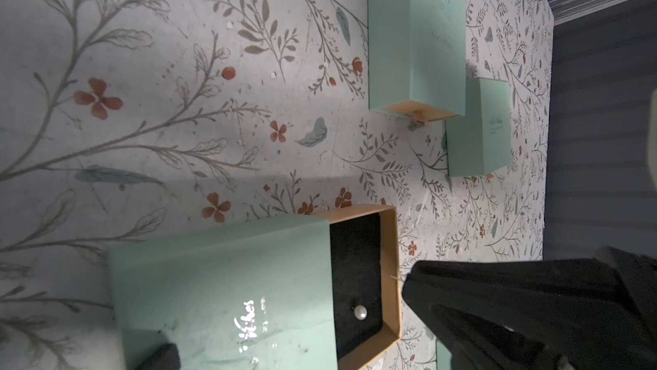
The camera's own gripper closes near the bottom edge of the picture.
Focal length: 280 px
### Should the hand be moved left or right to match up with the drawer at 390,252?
Compared with the jaws, the drawer at 390,252 is off to the right.

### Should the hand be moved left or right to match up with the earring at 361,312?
Compared with the jaws, the earring at 361,312 is off to the right.

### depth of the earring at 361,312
The depth of the earring at 361,312 is 17.3 centimeters.

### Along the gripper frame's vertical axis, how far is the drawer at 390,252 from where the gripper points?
The TCP, moving up or down in the end effector's frame to center on the drawer at 390,252, needs to go 2.0 centimeters down.

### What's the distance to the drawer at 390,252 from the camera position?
From the viewpoint of this photo, the drawer at 390,252 is 17.8 centimeters away.

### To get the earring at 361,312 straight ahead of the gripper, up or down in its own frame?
In the end effector's frame, pointing straight at the earring at 361,312 requires the gripper to move down.

